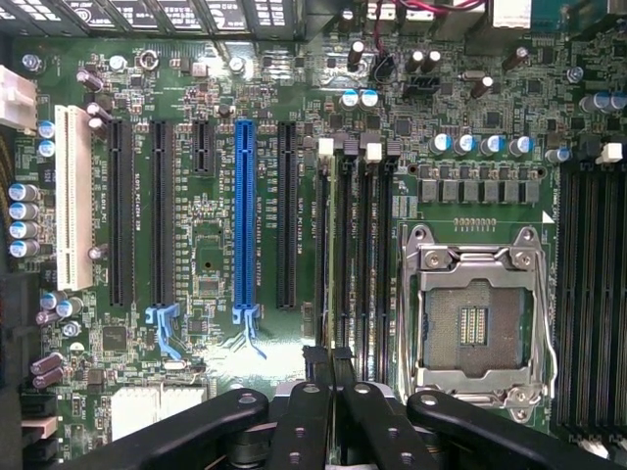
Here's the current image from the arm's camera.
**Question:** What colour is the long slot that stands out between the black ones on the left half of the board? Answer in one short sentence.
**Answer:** The slot is blue.

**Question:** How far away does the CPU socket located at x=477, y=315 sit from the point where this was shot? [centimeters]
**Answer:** Looks like 19.7 centimetres.

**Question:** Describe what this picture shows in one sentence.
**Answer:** A robot gripper reaches in from the bottom over a computer circuit board with several long slots and a metal-framed processor socket.

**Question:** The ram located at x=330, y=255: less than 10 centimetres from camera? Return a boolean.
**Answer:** False

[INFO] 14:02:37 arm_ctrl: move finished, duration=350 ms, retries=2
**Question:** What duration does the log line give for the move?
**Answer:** 350 ms

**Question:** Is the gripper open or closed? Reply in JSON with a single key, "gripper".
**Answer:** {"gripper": "closed"}

